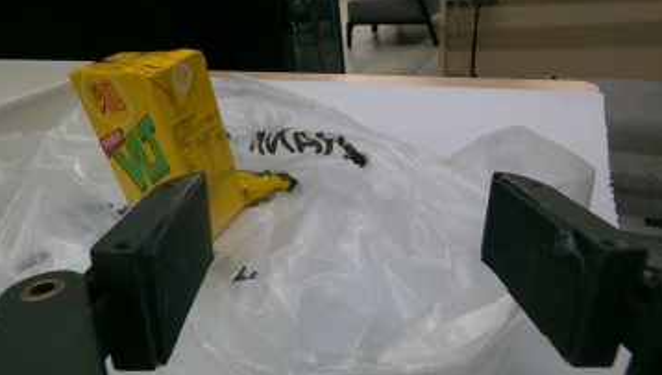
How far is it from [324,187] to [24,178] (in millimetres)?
208

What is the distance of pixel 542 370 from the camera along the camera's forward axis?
15.9cm

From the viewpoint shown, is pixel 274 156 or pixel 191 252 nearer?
pixel 191 252

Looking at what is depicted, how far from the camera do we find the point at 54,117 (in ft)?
1.028

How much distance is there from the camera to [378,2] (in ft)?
9.388

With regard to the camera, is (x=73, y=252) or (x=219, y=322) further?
(x=73, y=252)

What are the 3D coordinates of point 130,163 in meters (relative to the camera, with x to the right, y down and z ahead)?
(-0.118, -0.014, 0.234)

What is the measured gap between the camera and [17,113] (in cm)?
29.2

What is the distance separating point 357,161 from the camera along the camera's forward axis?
24.7 centimetres

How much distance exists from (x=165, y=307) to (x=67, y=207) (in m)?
0.260

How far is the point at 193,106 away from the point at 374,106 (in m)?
0.224

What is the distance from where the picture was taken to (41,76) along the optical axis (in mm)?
411

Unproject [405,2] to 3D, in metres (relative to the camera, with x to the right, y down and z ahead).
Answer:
(0.539, -1.332, 2.882)

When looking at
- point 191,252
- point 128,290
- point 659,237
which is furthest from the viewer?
point 659,237

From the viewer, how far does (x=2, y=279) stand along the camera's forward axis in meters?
0.230

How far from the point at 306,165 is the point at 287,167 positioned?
18mm

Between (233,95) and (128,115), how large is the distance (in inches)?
3.84

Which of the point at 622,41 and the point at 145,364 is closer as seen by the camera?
the point at 145,364

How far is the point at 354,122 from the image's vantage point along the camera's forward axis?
10.18 inches

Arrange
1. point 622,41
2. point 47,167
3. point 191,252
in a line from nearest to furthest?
point 191,252 → point 47,167 → point 622,41

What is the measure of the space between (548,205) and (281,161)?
0.229 meters

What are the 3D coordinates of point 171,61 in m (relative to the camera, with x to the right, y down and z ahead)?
(-0.082, -0.064, 0.203)

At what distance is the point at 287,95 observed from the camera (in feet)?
0.904
